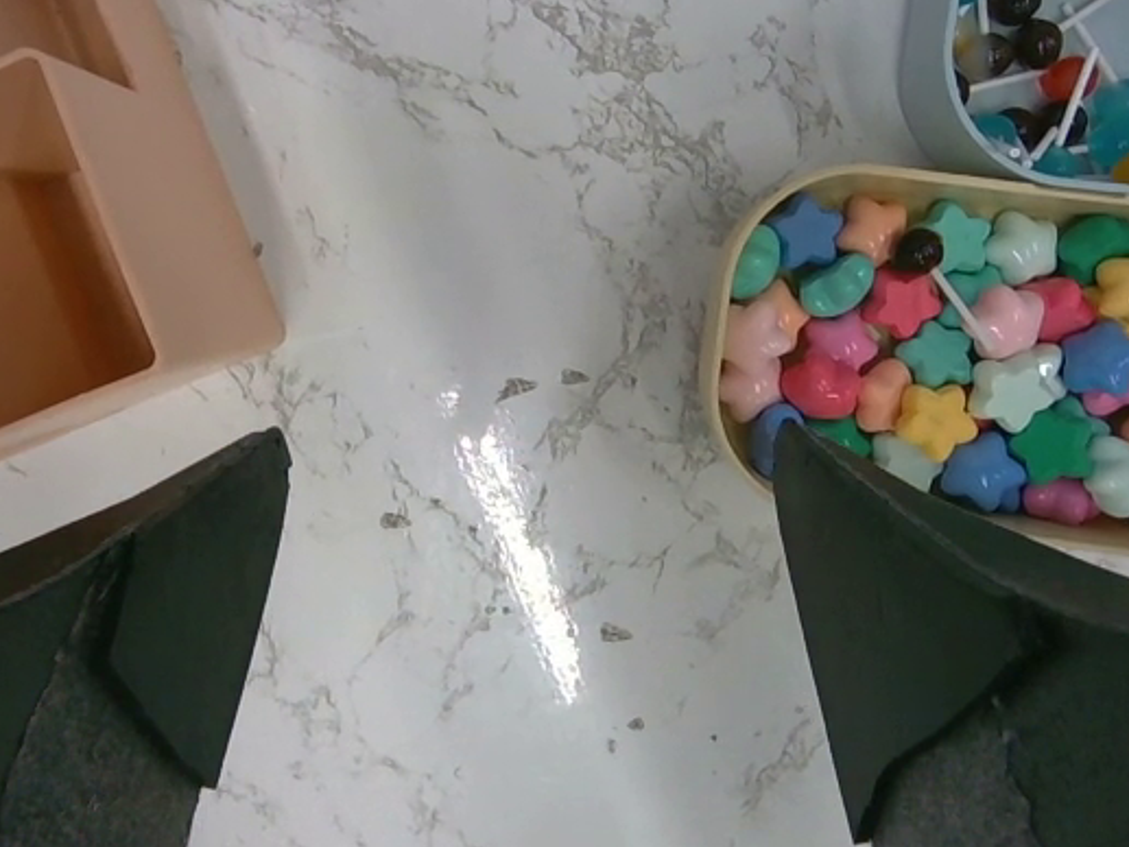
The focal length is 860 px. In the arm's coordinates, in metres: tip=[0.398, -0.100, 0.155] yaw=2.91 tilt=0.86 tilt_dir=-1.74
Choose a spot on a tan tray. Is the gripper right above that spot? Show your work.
Tan tray: pixel (913, 188)
Spot straight below the gripper: (564, 389)
Offset right in the image ≈ 0.104 m
Offset up in the image ≈ 0.060 m
Image right, in the arm's axes = (cos(yaw), sin(yaw)) = (cos(2.91), sin(2.91)) = (-0.973, 0.230)
Image up, in the arm's axes = (-sin(yaw), cos(yaw)) = (-0.230, -0.973)
Move = offset right × image right + offset up × image up = 0.104 × (-0.973, 0.230) + 0.060 × (-0.230, -0.973) = (-0.115, -0.034) m
New position = tip + move = (0.398, -0.100) + (-0.115, -0.034) = (0.283, -0.134) m
Distance to move = √((-0.115)² + (-0.034)²) = 0.120 m
Lined up (within 0.02 m)? 0.120 ≥ 0.02, so no
